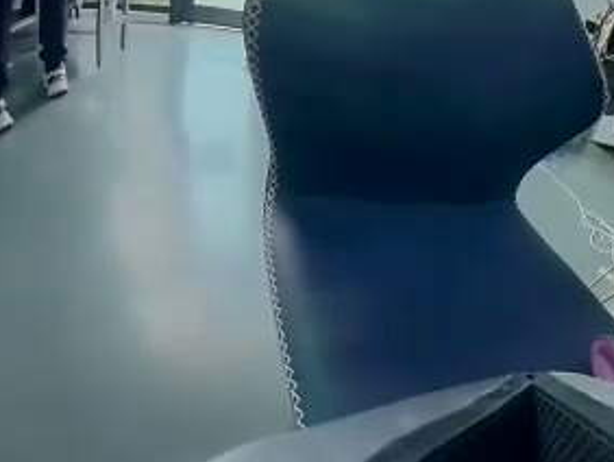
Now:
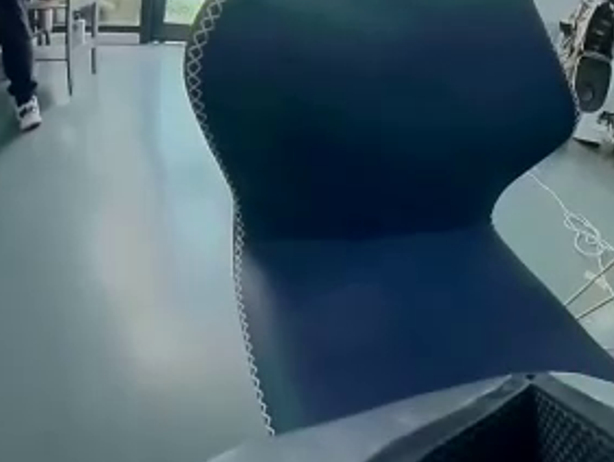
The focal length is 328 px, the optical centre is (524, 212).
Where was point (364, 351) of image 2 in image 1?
[387, 311]
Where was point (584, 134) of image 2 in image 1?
[603, 137]
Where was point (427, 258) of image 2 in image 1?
[452, 231]
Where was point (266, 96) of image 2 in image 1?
[313, 53]
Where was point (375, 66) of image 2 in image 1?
[417, 36]
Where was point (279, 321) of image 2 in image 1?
[305, 276]
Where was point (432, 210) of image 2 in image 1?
[459, 185]
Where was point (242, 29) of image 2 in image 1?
out of view
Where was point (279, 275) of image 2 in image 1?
[307, 234]
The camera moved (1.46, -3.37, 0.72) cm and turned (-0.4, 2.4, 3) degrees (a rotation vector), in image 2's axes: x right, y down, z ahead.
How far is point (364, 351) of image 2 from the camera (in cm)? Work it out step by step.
Same point in image 1: (387, 311)
Lens distortion: too large to triangulate
Depth: about 28.7 cm
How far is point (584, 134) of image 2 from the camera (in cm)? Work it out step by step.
Same point in image 1: (603, 137)
Lens distortion: small
Corrected for the turn = (603, 137) rotated by (0.4, -2.4, -3) degrees = (585, 132)
Parallax in y = 132 - 134 = -2 px, too small to triangulate
Depth: about 497.2 cm
